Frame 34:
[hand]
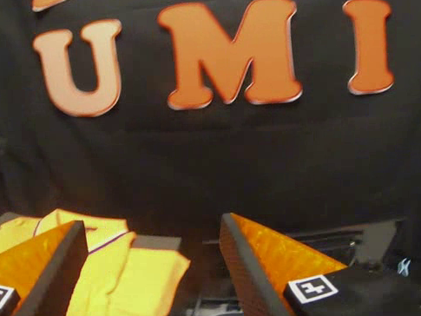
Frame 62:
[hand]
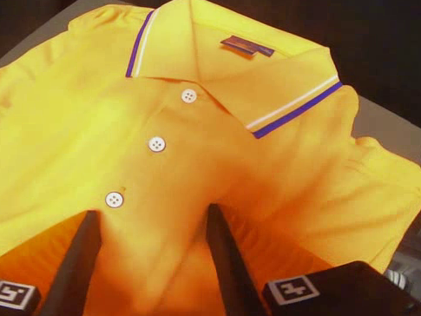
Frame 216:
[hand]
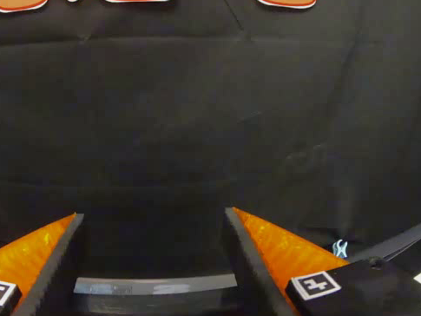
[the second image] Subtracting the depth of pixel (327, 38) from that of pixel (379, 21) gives -117mm.
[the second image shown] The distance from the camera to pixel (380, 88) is 648mm.
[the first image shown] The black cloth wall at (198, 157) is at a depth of 847mm.
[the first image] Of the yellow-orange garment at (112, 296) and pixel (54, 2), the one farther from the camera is pixel (54, 2).
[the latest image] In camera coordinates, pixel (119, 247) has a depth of 747mm.
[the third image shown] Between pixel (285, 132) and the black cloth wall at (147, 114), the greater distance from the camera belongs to pixel (285, 132).
